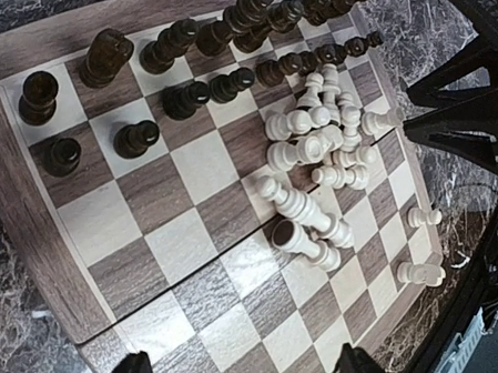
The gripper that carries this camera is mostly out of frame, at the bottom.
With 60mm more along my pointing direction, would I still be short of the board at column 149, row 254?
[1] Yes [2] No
1
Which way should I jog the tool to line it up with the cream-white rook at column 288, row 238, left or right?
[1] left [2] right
2
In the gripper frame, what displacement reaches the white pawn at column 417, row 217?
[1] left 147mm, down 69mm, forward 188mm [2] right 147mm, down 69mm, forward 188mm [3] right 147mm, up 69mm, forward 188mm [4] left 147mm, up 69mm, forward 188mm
2
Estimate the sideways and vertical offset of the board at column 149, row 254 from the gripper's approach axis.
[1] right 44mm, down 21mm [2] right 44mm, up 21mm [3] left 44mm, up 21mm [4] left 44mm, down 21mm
4
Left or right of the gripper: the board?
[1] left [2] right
1
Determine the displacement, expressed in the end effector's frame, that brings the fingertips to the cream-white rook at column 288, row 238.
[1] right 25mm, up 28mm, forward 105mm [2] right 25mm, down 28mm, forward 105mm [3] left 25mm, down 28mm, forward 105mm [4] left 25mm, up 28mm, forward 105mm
2
